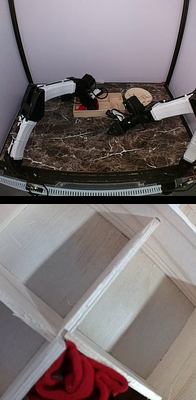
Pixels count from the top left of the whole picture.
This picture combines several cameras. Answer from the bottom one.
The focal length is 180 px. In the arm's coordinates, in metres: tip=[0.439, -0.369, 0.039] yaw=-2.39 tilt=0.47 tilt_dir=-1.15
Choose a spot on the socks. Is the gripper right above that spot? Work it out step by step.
Socks: pixel (76, 381)
Where the gripper would land: (91, 397)
Gap right in the image ≈ -0.009 m
Gap up in the image ≈ 0.020 m
Image right, in the arm's axes = (cos(yaw), sin(yaw)) = (cos(-2.39), sin(-2.39)) = (-0.731, -0.683)
Image up, in the arm's axes = (-sin(yaw), cos(yaw)) = (0.683, -0.731)
Move = gap right * image right + gap up * image up = -0.009 * (-0.731, -0.683) + 0.020 * (0.683, -0.731) = (0.020, -0.008) m
Target = tip + move = (0.439, -0.369) + (0.020, -0.008) = (0.459, -0.377) m
Length of the move = sqrt(0.020^2 + (-0.008)^2) = 0.022 m
Lined up (within 0.02 m)? 0.022 >= 0.02, so no
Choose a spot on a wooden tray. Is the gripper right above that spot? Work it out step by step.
Wooden tray: pixel (108, 273)
Where the gripper would land: (91, 397)
Gap right in the image ≈ 0.006 m
Gap up in the image ≈ 0.065 m
Image right, in the arm's axes = (cos(yaw), sin(yaw)) = (cos(-2.39), sin(-2.39)) = (-0.731, -0.683)
Image up, in the arm's axes = (-sin(yaw), cos(yaw)) = (0.683, -0.731)
Move = gap right * image right + gap up * image up = 0.006 * (-0.731, -0.683) + 0.065 * (0.683, -0.731) = (0.040, -0.052) m
Target = tip + move = (0.439, -0.369) + (0.040, -0.052) = (0.479, -0.421) m
Length of the move = sqrt(0.040^2 + (-0.052)^2) = 0.066 m
Lined up (within 0.02 m)? 0.066 >= 0.02, so no
